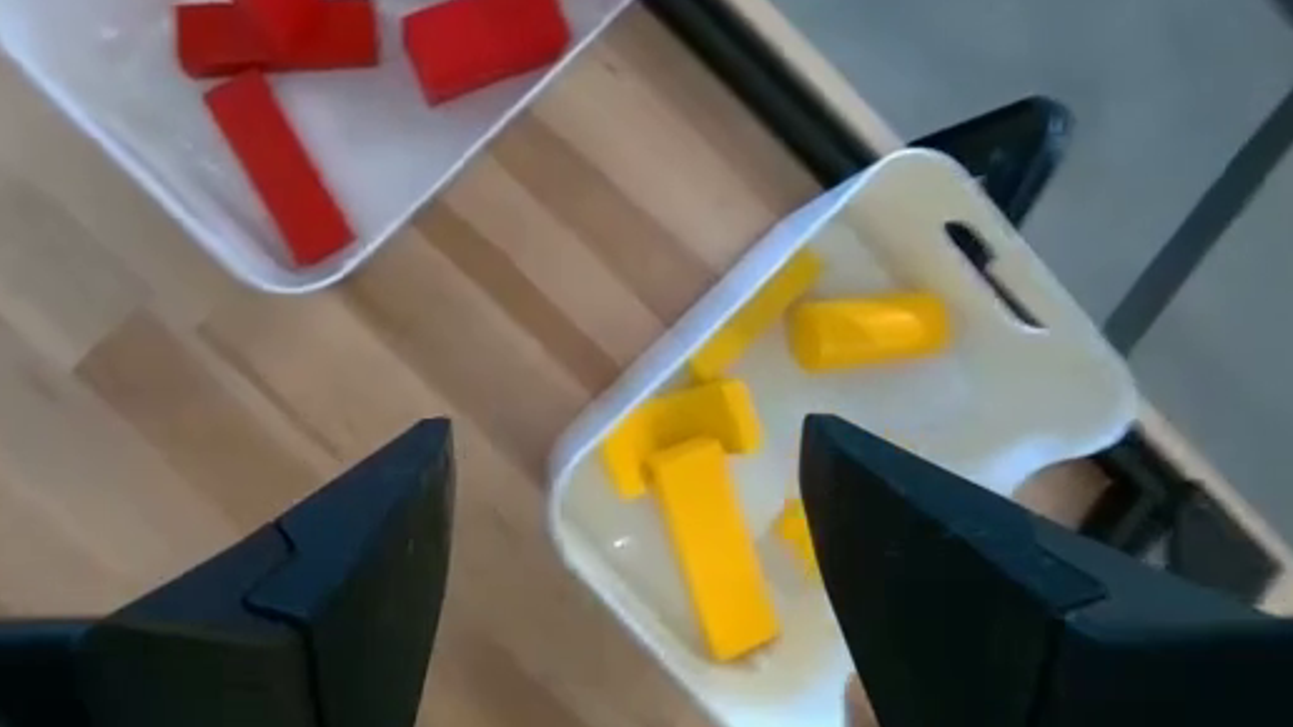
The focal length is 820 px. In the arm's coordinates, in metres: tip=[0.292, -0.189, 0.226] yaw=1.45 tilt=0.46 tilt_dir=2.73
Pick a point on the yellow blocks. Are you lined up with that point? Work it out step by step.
Yellow blocks: at (707, 547)
Spot straight below the gripper: (503, 400)
Offset right in the picture: about 0.085 m
Offset up in the picture: about -0.060 m
Picture right, in the arm's axes = (cos(yaw), sin(yaw)) = (cos(1.45), sin(1.45)) = (0.121, 0.993)
Picture up, in the arm's axes = (-sin(yaw), cos(yaw)) = (-0.993, 0.121)
Move = offset right * picture right + offset up * picture up = 0.085 * (0.121, 0.993) + (-0.060) * (-0.993, 0.121) = (0.070, 0.077) m
Goal = tip + move = (0.292, -0.189) + (0.070, 0.077) = (0.362, -0.112) m
Distance to move = sqrt(0.070^2 + 0.077^2) = 0.104 m
Lined up (within 0.02 m)? 0.104 >= 0.02, so no
